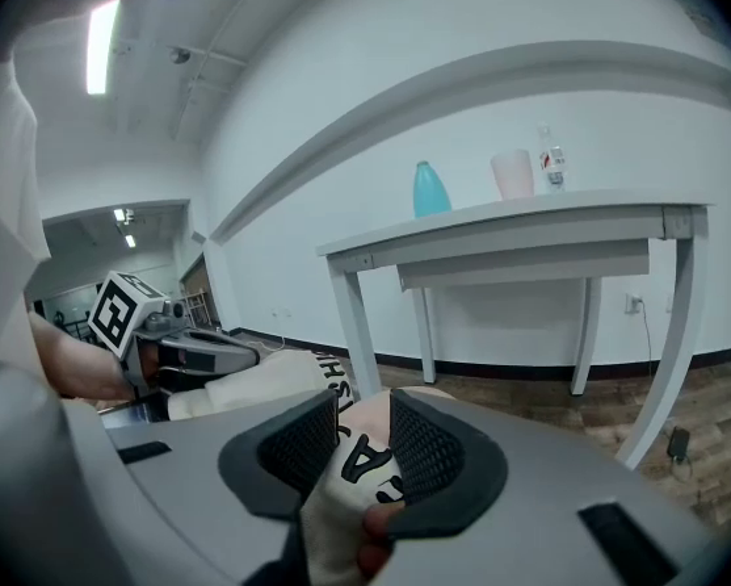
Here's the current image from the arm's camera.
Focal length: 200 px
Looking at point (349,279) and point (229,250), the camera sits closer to point (349,279).
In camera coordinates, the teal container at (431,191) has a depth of 37.6 cm.
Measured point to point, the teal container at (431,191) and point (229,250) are 292.9 cm apart.
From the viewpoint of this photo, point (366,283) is 123.4 cm away.
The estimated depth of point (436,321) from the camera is 102.9 cm.
